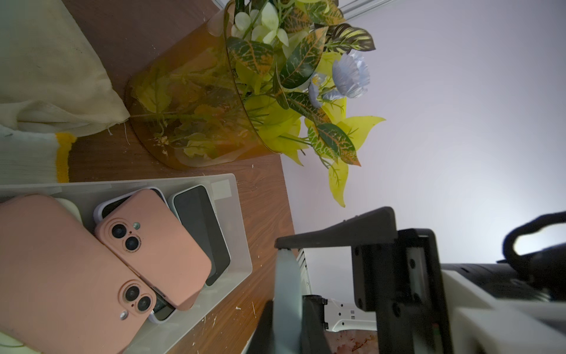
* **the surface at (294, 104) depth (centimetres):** 21.5
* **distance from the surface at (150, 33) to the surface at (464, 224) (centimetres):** 87.7
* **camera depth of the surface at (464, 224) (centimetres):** 60.5
